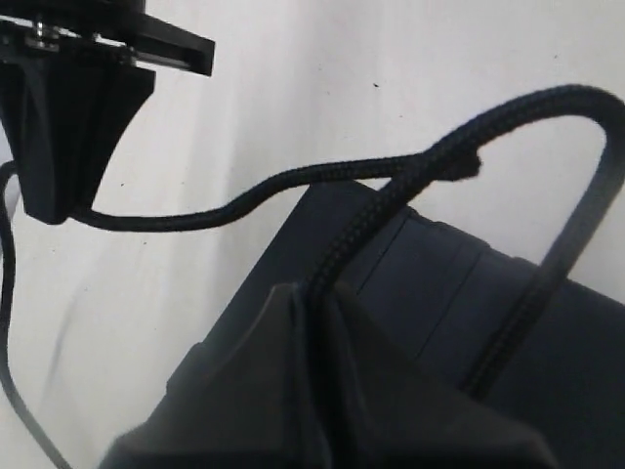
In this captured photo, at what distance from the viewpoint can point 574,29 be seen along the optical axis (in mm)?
303

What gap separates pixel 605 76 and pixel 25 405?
1.467 ft

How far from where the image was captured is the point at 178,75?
450 mm

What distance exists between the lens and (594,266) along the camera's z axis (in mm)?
243

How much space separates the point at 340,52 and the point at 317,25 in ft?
0.134

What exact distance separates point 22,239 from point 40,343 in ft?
0.364

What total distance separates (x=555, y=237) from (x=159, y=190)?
291 mm

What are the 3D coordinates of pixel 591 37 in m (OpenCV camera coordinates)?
(0.171, -0.107, 0.297)

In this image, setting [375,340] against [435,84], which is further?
[435,84]

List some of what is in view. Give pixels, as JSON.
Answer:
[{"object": "case", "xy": [430, 284]}, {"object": "knot", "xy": [455, 163]}]

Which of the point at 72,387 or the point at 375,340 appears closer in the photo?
the point at 375,340

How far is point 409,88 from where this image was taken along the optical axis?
1.104ft

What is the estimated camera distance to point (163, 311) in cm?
34.2

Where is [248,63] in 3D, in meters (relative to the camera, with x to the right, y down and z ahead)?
(-0.054, -0.129, 0.417)

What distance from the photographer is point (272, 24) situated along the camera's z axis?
0.425m

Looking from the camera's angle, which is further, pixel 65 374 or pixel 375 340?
pixel 65 374

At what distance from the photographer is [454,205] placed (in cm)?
28.6

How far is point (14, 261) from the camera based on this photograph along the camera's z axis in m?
0.432
